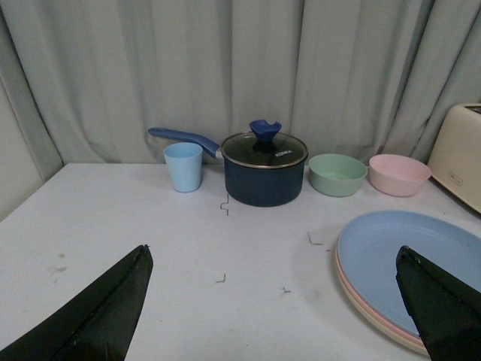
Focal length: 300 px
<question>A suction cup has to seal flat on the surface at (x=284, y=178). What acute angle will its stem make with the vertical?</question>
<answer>about 86°</answer>
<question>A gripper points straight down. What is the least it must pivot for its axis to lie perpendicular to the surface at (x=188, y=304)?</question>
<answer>about 0°</answer>
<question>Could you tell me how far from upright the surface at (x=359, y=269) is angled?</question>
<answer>about 82°</answer>
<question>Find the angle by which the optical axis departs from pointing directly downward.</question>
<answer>about 60°</answer>
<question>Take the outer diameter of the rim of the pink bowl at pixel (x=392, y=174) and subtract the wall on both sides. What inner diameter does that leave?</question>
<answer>about 105 mm</answer>
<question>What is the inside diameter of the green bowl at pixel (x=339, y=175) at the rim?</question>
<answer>about 106 mm</answer>
